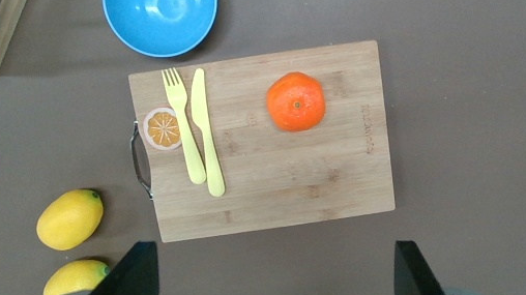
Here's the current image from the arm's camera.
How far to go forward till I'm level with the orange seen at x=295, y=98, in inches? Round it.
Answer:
12 in
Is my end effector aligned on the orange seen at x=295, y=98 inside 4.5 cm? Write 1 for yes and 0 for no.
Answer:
1
